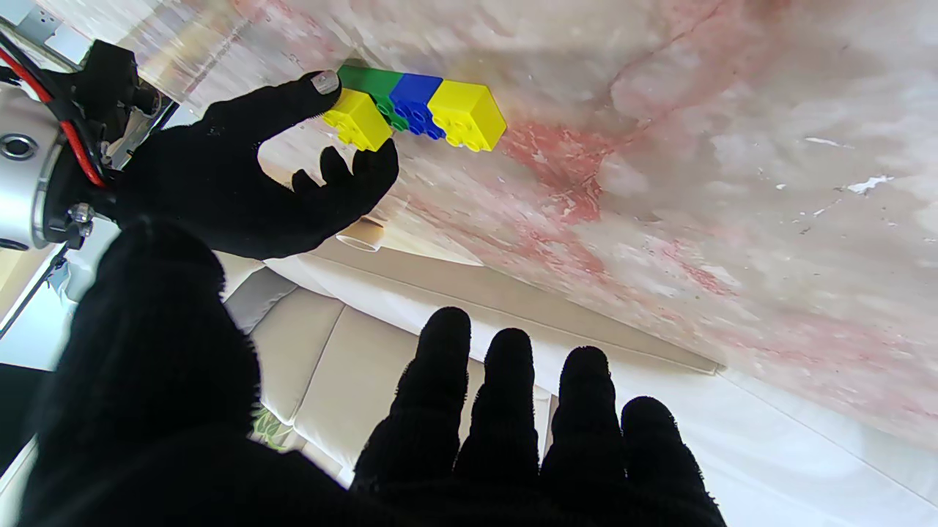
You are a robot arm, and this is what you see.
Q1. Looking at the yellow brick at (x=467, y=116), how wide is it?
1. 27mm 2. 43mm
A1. 2

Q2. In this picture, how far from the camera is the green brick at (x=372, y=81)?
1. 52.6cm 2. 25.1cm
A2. 2

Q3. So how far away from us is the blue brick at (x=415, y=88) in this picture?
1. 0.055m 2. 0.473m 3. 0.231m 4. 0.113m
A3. 3

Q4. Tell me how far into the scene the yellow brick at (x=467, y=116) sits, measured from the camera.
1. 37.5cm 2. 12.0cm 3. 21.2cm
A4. 3

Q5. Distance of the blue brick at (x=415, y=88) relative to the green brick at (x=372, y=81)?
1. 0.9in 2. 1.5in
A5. 2

